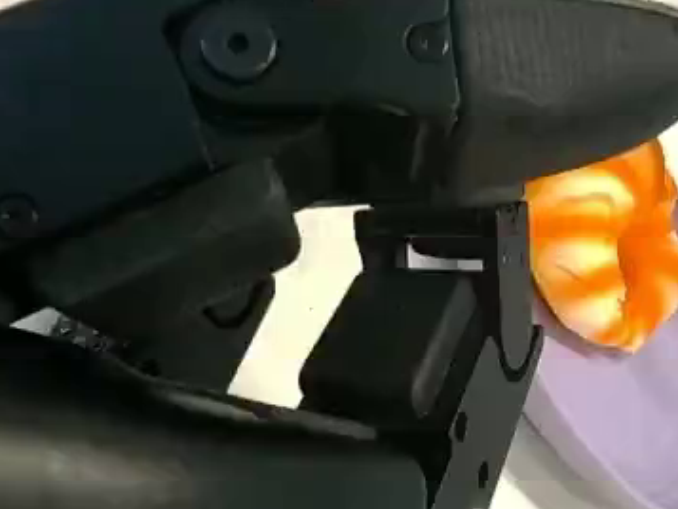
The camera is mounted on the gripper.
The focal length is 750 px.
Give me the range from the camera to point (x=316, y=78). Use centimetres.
Depth: 7.2 cm.
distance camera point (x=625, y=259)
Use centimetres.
30.7 cm from the camera.
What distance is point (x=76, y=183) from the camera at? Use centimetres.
The depth is 6.8 cm.
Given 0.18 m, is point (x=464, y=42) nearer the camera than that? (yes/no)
Yes
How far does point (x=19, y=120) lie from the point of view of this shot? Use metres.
0.069 m, roughly.
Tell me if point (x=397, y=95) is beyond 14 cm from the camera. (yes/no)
No
